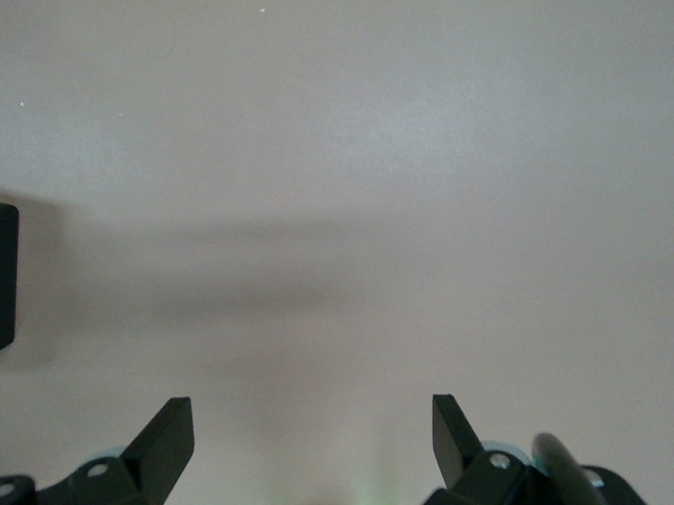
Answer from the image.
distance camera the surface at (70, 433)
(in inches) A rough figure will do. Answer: 27 inches
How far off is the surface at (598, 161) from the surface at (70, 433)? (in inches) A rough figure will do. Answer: 36 inches
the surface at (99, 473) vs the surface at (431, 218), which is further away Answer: The surface at (431, 218)
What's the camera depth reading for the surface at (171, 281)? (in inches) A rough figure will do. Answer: 24 inches
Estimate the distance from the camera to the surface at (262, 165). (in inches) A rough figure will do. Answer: 22 inches
